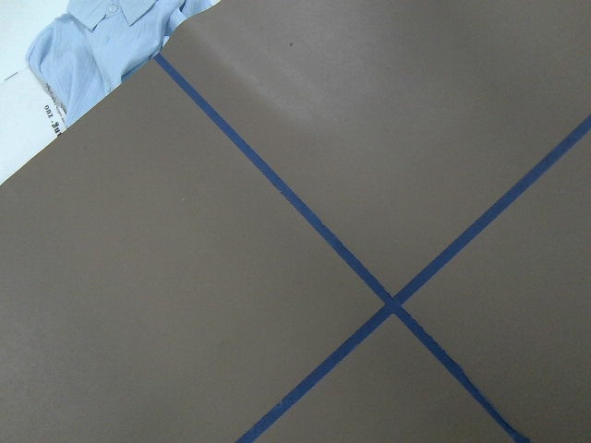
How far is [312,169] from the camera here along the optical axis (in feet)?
1.415

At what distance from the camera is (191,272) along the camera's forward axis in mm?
424

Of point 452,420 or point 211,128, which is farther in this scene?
point 211,128

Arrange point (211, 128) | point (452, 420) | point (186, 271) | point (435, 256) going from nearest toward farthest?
point (452, 420) < point (435, 256) < point (186, 271) < point (211, 128)

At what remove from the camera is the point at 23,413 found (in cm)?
41.7

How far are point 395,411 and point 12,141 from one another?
23.54 inches

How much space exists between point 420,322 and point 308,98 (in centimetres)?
25.0

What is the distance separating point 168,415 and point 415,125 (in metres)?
0.361

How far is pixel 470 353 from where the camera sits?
36.5cm

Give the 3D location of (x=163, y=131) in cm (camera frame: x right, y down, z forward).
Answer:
(-14.4, -10.1, 46.8)

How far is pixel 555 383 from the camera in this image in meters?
0.348

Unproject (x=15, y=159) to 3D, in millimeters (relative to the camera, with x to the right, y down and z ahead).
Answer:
(-386, -89, 589)

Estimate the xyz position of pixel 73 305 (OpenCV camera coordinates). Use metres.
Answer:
(-0.226, 0.082, 0.436)

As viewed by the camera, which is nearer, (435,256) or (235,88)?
(435,256)

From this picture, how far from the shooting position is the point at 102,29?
57.3cm

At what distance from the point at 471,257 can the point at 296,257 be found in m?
0.158

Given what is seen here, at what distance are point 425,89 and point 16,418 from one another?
520mm

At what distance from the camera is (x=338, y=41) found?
46.4 cm

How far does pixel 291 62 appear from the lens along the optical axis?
466 millimetres

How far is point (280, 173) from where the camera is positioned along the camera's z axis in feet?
1.429

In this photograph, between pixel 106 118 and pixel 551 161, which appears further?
pixel 106 118

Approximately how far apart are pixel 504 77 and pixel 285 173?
23.6 centimetres

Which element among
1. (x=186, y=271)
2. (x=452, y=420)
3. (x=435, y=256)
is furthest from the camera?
(x=186, y=271)
